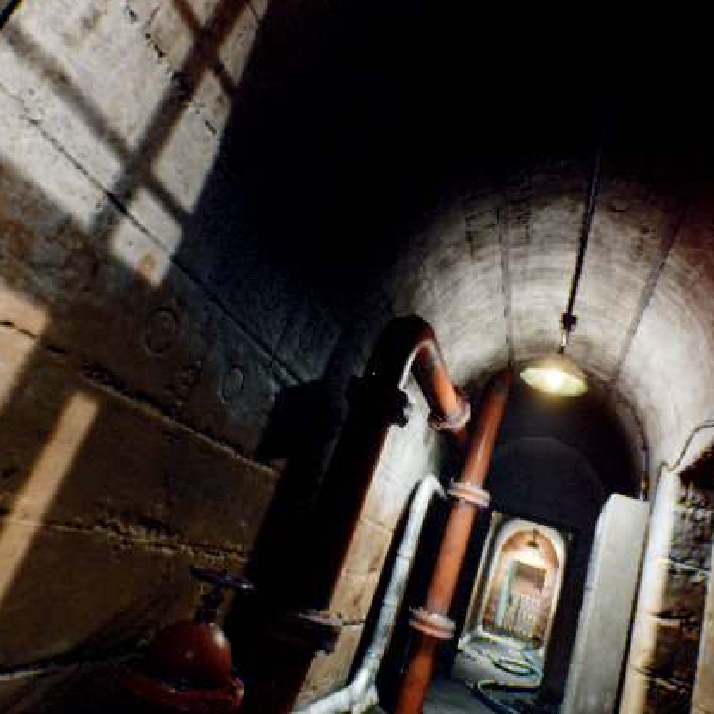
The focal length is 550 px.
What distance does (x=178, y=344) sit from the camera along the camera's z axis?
4.92ft

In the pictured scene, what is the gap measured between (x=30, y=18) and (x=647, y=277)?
2.97 m

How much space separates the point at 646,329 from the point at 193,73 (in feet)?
10.1

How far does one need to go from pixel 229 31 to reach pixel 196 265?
58cm

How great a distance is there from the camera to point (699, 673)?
2044mm

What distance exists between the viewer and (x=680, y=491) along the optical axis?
3.32 meters

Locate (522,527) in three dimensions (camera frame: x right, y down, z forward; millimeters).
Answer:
(4737, 4865, 15179)

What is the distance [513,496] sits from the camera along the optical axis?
7.50 meters

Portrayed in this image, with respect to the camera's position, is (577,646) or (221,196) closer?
(221,196)

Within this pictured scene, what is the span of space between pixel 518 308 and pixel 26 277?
3.36m

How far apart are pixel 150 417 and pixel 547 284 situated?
2893 millimetres

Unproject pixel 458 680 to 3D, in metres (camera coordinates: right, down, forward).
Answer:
(1.21, 3.81, 6.26)

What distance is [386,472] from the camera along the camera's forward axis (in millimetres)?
3487

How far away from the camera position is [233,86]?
1.49 m

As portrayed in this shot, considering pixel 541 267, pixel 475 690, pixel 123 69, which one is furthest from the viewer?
pixel 475 690

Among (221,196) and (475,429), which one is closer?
(221,196)

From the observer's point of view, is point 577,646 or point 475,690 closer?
point 577,646

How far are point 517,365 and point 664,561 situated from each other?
2074mm

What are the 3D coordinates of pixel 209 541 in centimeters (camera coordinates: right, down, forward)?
(-48, 61, 182)

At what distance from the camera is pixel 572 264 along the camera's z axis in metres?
3.35

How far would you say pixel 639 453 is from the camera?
4.45 meters

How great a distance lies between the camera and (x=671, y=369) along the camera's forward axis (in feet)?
10.9

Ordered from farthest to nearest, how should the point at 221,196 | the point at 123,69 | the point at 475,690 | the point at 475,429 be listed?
the point at 475,690
the point at 475,429
the point at 221,196
the point at 123,69
